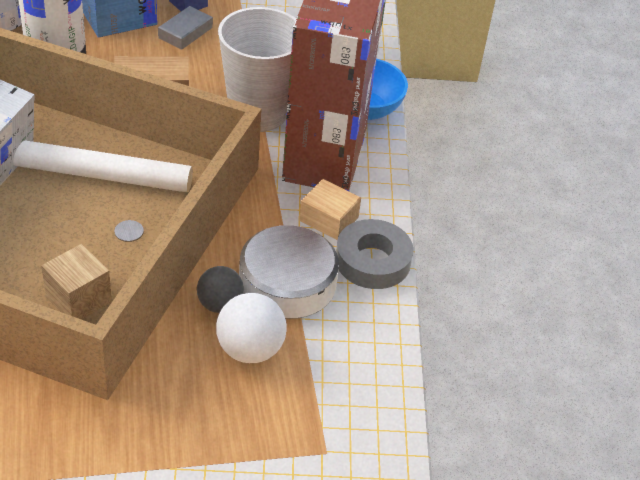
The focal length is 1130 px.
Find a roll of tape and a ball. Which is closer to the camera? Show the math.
Roll of tape: pixel (369, 267), depth ~ 98.2 cm
Ball: pixel (251, 328), depth ~ 88.3 cm
Comparison: 88.3 < 98.2
Answer: ball
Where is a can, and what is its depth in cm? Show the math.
Position in the image: (290, 269)
Opposite edges: (239, 265), (336, 278)
Apparent size = sqrt((336 - 239)**2 + (278 - 265)**2) = 98 px
Real size ~ 8.3 cm
Depth = focal length * real size / apparent size = 1130 * 8.3 / 98 = 95.7 cm
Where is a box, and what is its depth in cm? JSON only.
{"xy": [330, 89], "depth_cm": 98.8}
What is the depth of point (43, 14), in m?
1.077
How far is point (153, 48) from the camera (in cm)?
120.7
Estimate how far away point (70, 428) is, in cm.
86.5
